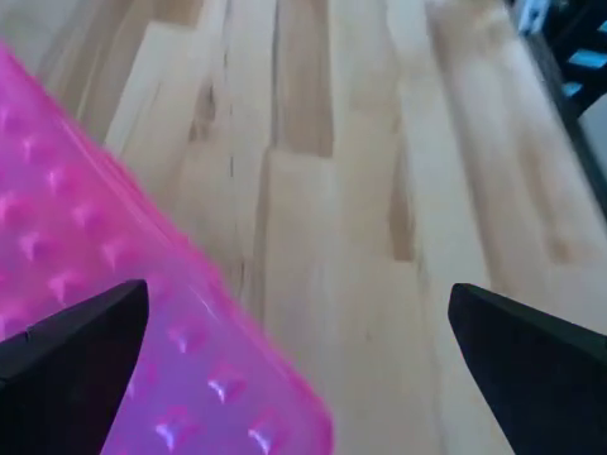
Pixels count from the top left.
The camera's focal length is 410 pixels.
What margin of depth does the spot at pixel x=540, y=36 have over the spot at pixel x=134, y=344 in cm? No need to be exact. 31
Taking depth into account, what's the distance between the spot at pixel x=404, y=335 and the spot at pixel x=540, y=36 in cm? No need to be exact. 35
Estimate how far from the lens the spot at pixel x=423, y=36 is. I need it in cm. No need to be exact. 35
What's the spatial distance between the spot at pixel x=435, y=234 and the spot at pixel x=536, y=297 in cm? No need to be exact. 6
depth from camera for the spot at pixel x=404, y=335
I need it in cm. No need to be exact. 20
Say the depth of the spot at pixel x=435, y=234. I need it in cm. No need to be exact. 24
